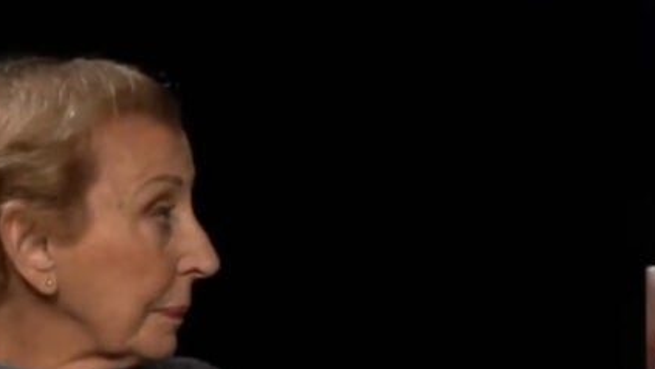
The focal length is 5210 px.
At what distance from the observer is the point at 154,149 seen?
565 cm

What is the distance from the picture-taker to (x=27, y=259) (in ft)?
18.3

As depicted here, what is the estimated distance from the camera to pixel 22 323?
5.68 metres

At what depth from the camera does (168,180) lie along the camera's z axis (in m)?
5.65

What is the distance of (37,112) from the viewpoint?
558 centimetres

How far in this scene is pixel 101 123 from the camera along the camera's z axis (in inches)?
221

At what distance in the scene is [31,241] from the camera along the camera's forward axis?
559cm

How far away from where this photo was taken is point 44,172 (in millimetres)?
5539

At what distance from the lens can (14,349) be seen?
570 cm
